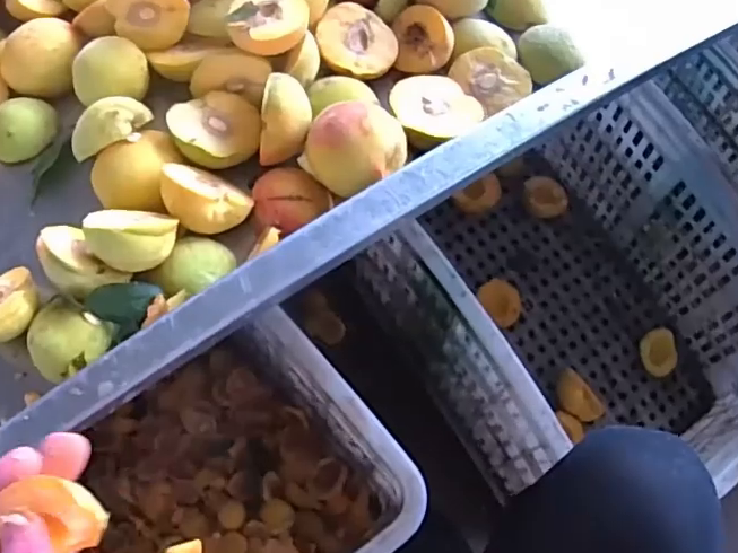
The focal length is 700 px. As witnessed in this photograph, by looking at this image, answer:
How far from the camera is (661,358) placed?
0.823 meters

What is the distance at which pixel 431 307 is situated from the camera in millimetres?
712

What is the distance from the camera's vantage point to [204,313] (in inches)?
15.17

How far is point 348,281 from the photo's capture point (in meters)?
0.846

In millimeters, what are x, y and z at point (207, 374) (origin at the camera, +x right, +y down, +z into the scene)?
(-181, 110, 762)

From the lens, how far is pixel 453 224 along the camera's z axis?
0.899 meters

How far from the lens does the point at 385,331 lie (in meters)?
0.846

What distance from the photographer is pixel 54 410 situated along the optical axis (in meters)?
0.359

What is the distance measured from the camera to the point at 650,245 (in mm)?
835

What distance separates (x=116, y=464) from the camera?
0.730 m

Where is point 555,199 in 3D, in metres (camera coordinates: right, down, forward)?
(0.246, -0.108, 0.893)

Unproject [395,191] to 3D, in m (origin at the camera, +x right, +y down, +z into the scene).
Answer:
(0.017, -0.052, 0.423)
